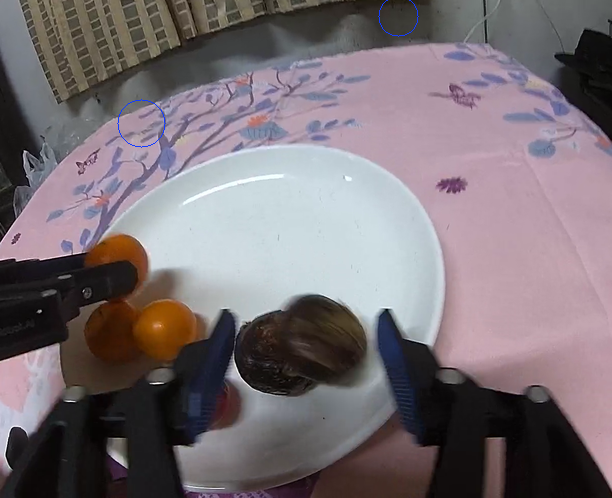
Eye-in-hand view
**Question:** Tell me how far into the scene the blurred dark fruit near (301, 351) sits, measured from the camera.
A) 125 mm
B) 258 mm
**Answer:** A

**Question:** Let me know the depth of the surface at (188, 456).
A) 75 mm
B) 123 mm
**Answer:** B

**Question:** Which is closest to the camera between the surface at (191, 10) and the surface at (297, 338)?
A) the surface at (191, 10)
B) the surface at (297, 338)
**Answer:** B

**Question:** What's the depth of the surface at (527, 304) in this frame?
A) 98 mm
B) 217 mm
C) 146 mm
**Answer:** C

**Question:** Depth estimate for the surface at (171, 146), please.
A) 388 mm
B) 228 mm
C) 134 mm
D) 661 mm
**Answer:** A

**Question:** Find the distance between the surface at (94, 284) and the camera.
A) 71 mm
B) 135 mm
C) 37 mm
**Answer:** B

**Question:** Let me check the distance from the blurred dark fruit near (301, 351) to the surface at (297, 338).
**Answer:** 6 mm.

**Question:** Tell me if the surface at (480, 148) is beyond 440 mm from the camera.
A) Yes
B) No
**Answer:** B

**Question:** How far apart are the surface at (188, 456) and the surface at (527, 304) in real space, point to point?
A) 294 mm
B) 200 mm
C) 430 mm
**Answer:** B

